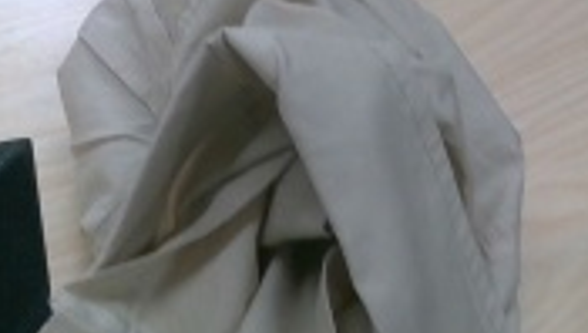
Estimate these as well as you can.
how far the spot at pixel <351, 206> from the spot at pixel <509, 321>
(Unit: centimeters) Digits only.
8.0
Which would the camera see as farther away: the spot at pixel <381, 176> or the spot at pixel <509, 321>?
spot at pixel <509, 321>
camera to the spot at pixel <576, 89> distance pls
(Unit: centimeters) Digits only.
34.6
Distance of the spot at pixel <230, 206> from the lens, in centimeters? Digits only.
16.2
